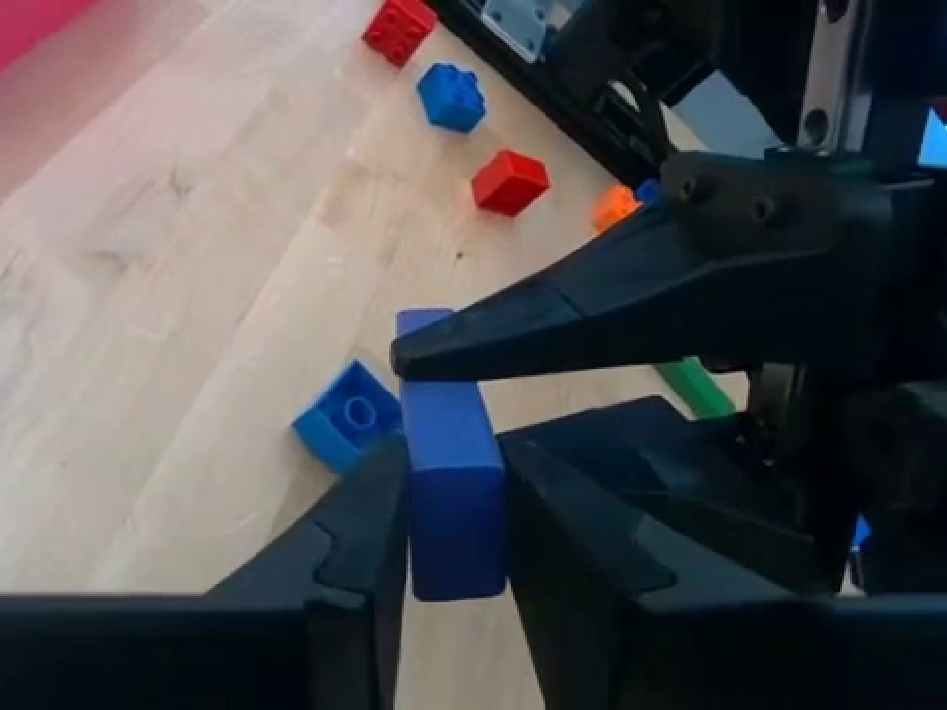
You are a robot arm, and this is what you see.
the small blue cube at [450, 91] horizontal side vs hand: right
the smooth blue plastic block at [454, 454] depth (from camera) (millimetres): 97
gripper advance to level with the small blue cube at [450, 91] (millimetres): 319
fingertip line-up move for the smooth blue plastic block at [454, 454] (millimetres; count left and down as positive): [0, -9]
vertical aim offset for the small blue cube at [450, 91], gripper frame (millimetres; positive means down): -77
